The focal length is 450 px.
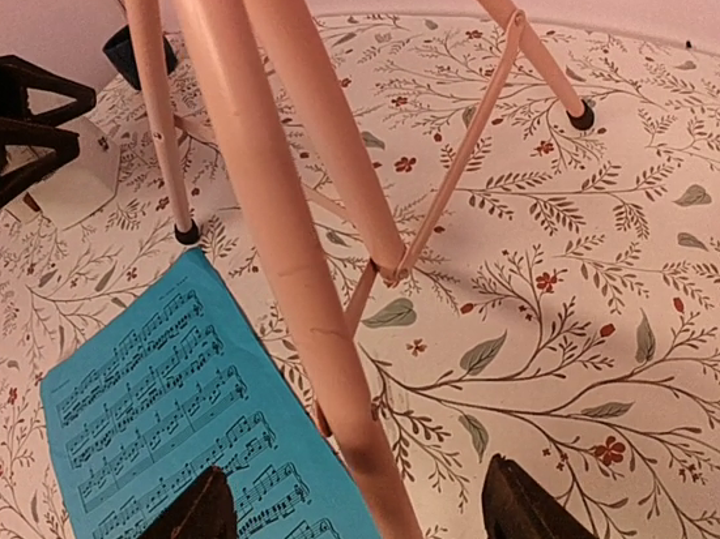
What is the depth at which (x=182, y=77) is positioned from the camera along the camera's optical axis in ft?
1.791

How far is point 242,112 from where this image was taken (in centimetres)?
7.5

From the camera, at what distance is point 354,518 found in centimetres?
21.3

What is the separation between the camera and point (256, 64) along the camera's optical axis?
0.241ft

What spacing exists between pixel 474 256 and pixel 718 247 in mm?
167

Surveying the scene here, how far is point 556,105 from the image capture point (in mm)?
323

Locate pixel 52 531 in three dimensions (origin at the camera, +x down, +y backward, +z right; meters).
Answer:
(0.206, -0.248, -0.237)

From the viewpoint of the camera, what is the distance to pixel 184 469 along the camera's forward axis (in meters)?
0.253

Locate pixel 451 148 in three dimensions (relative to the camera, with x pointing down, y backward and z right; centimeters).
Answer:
(-9.3, -32.9, 7.0)

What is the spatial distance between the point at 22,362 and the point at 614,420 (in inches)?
19.49

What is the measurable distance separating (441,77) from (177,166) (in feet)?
0.828

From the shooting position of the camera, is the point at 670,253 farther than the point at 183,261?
No

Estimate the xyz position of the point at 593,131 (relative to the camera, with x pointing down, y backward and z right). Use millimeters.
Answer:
(-105, -299, 180)

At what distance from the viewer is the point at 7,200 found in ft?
0.695

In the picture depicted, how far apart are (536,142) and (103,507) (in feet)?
1.362

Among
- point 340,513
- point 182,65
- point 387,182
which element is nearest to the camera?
point 340,513

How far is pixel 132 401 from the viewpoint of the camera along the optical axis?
291 millimetres

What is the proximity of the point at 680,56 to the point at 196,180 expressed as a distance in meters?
0.484

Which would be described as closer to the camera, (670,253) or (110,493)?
(670,253)

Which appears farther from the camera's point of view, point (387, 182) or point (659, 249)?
point (387, 182)

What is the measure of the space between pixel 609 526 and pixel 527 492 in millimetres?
158

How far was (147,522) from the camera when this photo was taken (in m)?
0.238

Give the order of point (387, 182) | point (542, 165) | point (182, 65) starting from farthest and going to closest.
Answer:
point (182, 65)
point (387, 182)
point (542, 165)
